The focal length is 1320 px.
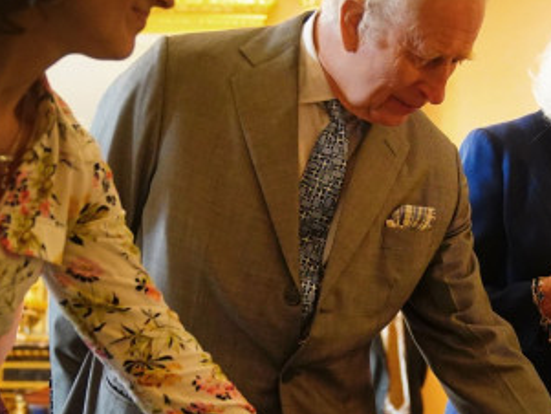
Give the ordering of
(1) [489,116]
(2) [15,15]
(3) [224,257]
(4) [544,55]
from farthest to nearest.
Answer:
(1) [489,116]
(4) [544,55]
(3) [224,257]
(2) [15,15]

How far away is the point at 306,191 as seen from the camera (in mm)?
1672

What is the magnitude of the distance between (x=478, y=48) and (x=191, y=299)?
7150mm

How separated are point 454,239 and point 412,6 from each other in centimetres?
32

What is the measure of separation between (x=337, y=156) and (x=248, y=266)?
209mm

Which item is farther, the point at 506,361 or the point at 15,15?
the point at 506,361

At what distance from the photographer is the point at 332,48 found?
1.73 meters

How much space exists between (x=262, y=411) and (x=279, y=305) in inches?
5.0

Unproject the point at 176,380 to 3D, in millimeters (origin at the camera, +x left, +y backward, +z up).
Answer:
(94, -1267, -165)

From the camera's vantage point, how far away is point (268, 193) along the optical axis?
1606mm

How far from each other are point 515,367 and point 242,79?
50 centimetres

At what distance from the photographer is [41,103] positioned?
3.97 feet

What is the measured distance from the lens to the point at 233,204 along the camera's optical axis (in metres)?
1.60

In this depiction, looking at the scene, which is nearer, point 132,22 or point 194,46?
point 132,22

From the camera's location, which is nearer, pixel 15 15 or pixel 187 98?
pixel 15 15

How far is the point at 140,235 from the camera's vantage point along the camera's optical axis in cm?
165

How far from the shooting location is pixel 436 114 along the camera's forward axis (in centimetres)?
827

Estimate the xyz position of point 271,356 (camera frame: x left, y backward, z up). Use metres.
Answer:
(0.00, -1.59, -0.18)

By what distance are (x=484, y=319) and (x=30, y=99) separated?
73 cm

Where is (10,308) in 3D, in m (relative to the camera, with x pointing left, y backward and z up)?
(0.23, -1.15, -0.09)

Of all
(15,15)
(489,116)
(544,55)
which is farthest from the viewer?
(489,116)

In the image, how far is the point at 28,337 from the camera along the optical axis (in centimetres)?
812

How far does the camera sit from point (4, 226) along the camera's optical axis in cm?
113
